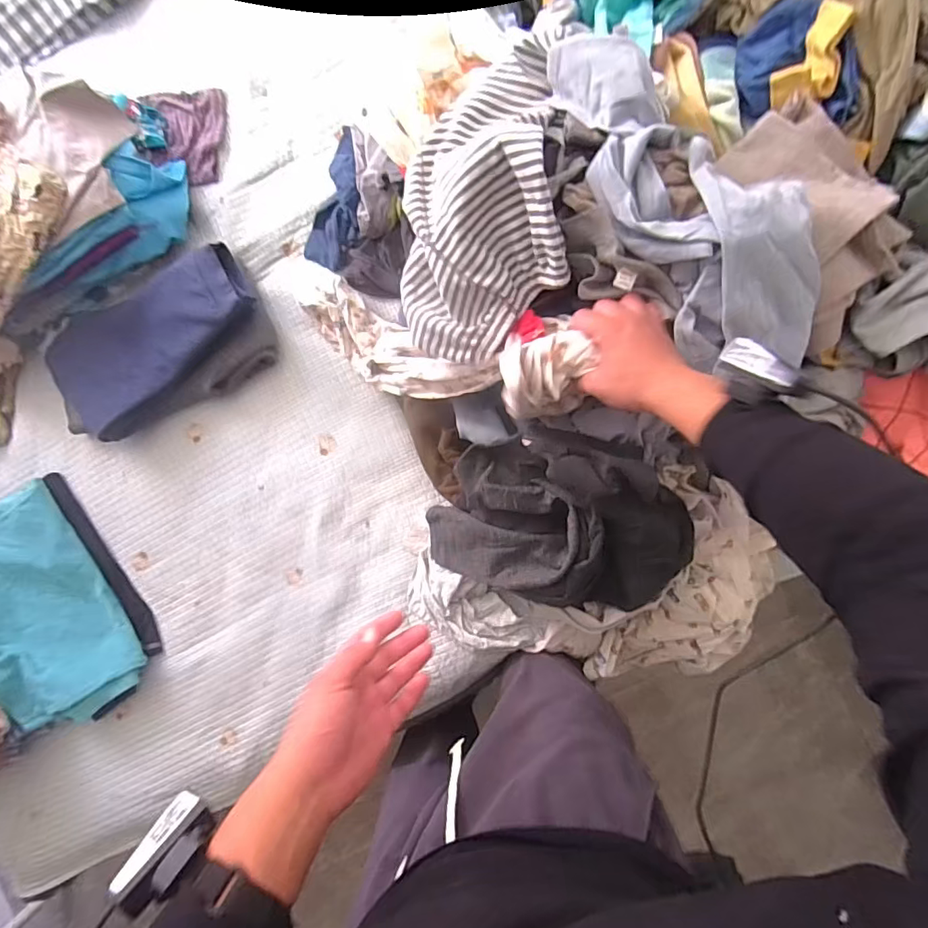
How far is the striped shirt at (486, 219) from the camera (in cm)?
61.0
